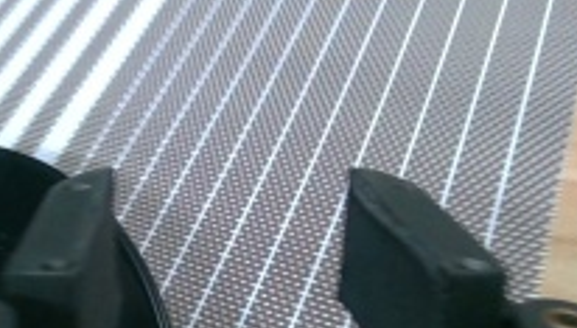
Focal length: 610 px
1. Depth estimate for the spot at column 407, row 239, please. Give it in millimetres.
82 millimetres
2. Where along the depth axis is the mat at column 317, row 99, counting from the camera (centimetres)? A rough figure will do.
20 centimetres
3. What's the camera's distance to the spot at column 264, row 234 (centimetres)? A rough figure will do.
17 centimetres
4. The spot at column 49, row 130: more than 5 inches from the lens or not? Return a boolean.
true
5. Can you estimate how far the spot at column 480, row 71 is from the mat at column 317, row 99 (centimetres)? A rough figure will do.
5 centimetres
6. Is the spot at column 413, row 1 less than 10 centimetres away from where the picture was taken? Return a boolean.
false
